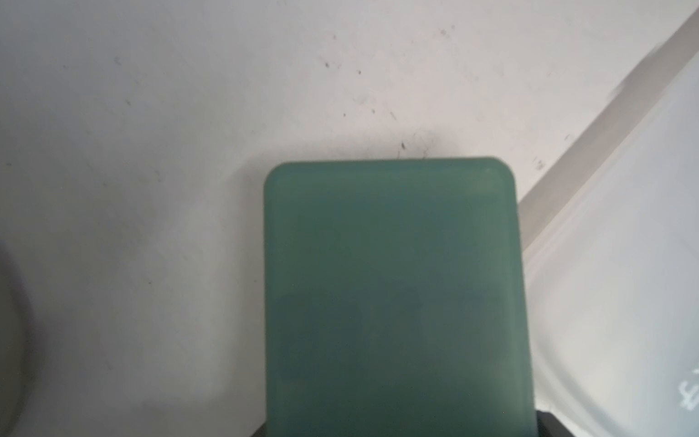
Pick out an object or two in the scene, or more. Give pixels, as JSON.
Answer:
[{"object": "case", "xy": [395, 311]}]

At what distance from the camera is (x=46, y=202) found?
11.2 centimetres

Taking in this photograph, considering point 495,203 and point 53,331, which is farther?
point 53,331

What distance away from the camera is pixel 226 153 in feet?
0.369

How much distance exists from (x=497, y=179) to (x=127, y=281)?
0.395ft

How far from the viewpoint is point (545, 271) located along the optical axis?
0.334 feet

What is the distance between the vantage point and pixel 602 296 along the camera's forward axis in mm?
99

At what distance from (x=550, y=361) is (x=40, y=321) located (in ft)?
0.550

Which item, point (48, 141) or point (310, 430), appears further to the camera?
point (48, 141)

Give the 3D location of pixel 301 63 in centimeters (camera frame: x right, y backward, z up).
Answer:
(-1.6, -11.6, 5.2)

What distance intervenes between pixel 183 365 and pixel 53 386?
3.8cm

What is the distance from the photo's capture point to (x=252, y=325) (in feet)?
0.343

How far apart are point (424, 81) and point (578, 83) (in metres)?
0.059

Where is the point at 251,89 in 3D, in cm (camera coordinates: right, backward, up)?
(-3.4, -11.5, 4.2)

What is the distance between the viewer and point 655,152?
0.105 metres

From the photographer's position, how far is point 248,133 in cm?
11.3

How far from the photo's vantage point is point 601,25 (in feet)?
0.371

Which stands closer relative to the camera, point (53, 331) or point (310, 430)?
point (310, 430)
